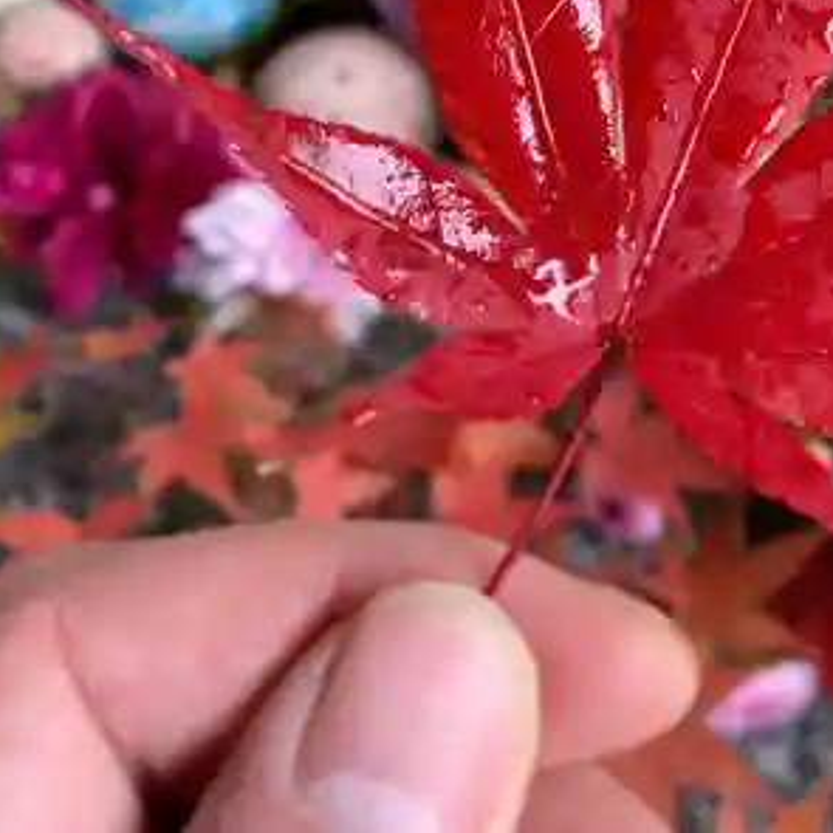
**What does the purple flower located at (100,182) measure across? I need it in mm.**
About 43 mm.

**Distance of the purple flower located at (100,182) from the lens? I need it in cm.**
About 59.9 cm.

